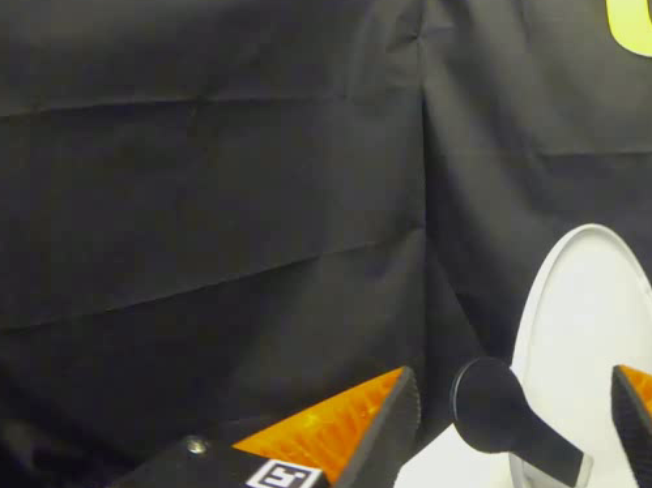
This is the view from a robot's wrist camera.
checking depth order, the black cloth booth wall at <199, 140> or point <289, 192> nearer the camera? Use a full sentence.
Between the black cloth booth wall at <199, 140> and point <289, 192>, the one that comes first in depth is the black cloth booth wall at <199, 140>.
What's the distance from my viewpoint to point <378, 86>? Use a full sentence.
The camera depth at point <378, 86> is 968 mm.
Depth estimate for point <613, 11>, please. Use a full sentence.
From the viewpoint of this photo, point <613, 11> is 737 mm away.
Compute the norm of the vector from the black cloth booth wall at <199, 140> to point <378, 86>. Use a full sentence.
The 3D distance between the black cloth booth wall at <199, 140> and point <378, 86> comes to 470 mm.
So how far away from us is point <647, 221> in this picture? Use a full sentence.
Along the camera's viewing axis, point <647, 221> is 801 mm out.
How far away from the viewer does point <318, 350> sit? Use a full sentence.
Point <318, 350> sits 926 mm from the camera.
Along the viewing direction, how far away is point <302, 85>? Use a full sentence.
The camera depth at point <302, 85> is 860 mm.
